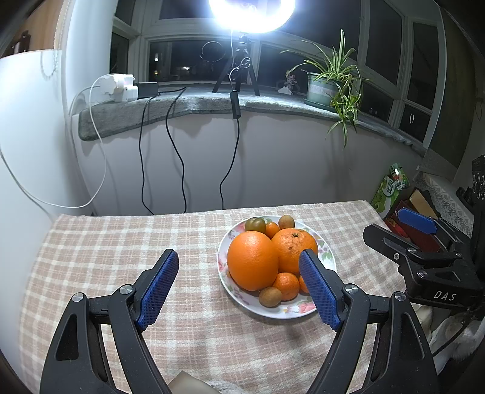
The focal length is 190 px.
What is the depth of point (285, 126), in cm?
46.7
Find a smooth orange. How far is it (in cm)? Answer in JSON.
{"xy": [251, 253], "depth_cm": 20.7}
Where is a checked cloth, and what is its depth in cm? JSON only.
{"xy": [202, 334], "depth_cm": 18.3}
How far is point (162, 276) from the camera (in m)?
0.087
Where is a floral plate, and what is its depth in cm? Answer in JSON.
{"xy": [302, 305], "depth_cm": 20.1}
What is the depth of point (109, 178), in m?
0.442
